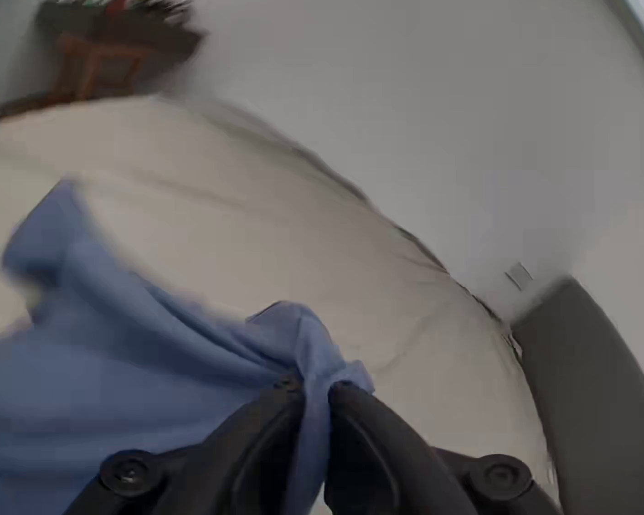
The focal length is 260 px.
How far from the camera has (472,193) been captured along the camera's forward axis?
971mm

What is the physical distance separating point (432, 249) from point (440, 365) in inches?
27.28

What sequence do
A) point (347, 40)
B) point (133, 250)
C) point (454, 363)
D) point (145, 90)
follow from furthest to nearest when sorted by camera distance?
point (145, 90)
point (347, 40)
point (454, 363)
point (133, 250)

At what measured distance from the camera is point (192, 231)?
0.393 m

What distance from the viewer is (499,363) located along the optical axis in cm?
80.3

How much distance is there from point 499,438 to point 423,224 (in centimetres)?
88.1

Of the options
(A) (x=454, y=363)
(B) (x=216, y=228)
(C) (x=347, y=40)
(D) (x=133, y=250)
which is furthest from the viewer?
(C) (x=347, y=40)

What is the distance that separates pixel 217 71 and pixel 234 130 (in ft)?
1.438

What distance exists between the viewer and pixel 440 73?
76.5cm

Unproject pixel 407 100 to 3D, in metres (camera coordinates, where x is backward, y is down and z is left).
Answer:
(-0.852, -0.610, -0.332)

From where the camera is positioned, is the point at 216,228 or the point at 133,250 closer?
the point at 133,250

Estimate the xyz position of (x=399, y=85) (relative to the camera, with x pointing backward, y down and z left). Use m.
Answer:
(-0.831, -0.662, -0.301)

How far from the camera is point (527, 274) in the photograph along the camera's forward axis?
1078mm

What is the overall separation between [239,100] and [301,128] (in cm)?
31.6

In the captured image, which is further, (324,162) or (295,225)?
(324,162)

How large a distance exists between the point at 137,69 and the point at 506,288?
209.3 cm

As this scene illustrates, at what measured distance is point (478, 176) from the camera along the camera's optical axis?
0.928 meters

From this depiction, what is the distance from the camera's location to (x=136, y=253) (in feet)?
0.977

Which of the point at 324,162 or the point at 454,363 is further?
the point at 324,162

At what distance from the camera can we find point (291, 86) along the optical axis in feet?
2.987

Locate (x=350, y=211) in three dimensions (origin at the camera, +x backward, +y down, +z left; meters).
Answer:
(-0.905, -0.162, -0.100)

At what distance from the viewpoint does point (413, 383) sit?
0.455 metres

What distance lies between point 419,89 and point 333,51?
365mm
